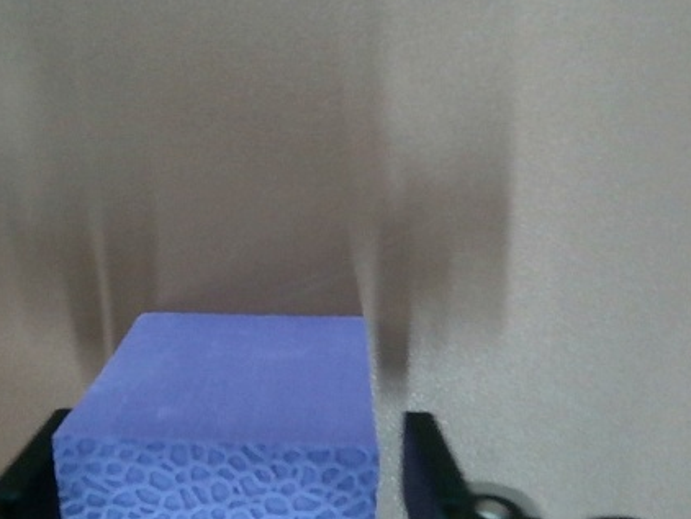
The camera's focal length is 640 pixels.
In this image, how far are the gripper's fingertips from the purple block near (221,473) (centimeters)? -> 5.3 centimeters.
